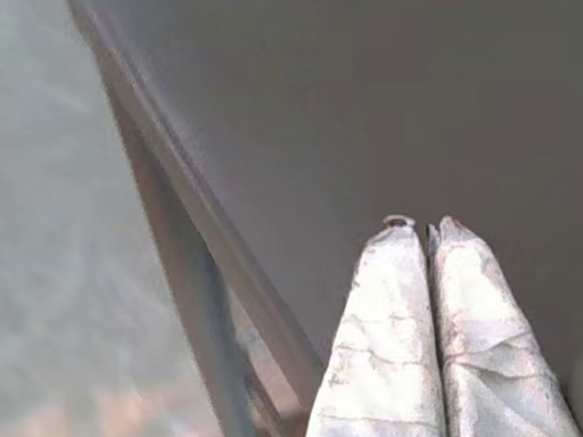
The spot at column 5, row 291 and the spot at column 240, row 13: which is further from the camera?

The spot at column 5, row 291.

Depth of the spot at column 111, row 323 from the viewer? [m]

0.915 meters.

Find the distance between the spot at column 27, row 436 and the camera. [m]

0.821 meters.

